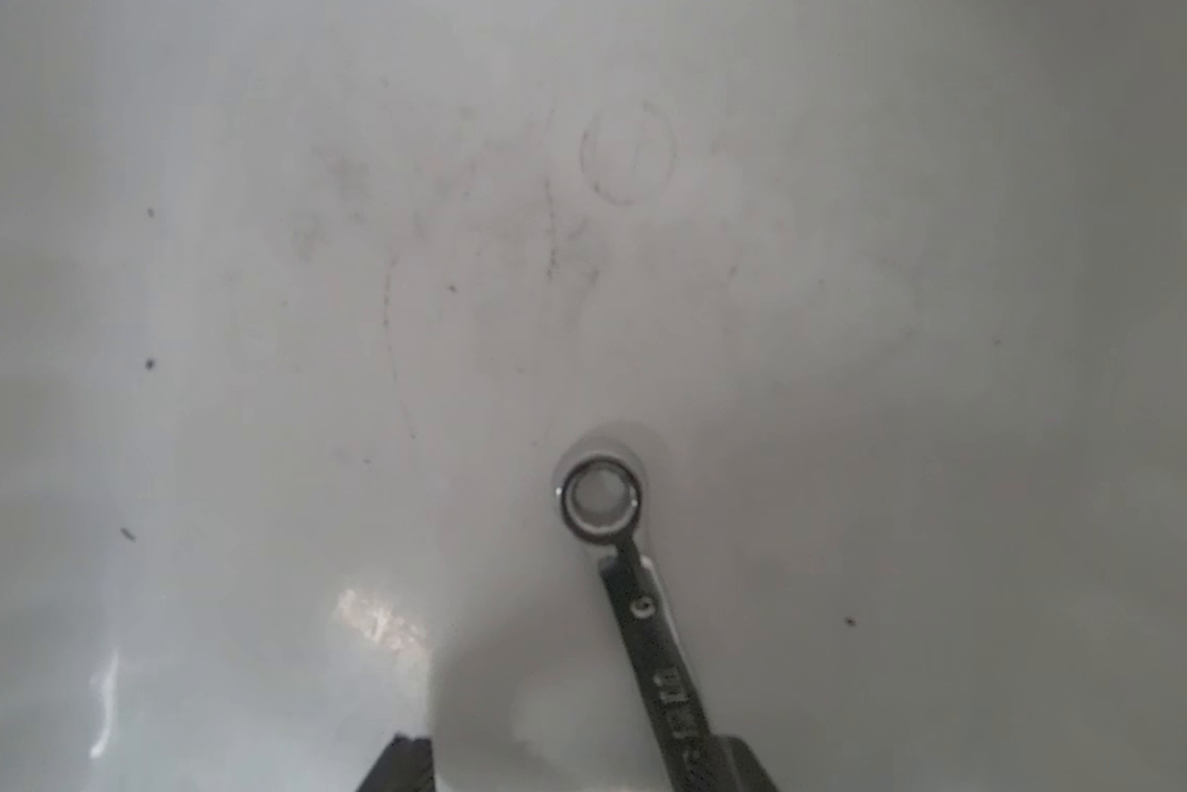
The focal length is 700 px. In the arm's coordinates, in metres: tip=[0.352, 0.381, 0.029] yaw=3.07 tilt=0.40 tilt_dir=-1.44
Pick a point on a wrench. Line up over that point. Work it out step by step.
Wrench: at (648, 627)
Going straight down, the gripper lands at: (580, 718)
Gap right in the picture ~ 0.010 m
Gap up in the picture ~ 0.015 m
Picture right, in the arm's axes = (cos(yaw), sin(yaw)) = (cos(3.07), sin(3.07)) = (-0.997, 0.072)
Picture up, in the arm's axes = (-sin(yaw), cos(yaw)) = (-0.072, -0.997)
Move = gap right * picture right + gap up * picture up = 0.010 * (-0.997, 0.072) + 0.015 * (-0.072, -0.997) = (-0.011, -0.014) m
Goal = tip + move = (0.352, 0.381) + (-0.011, -0.014) = (0.341, 0.367) m
Length of the move = sqrt((-0.011)**2 + (-0.014)**2) = 0.018 m
Lined up already (within 0.02 m)? 0.018 < 0.02, so yes
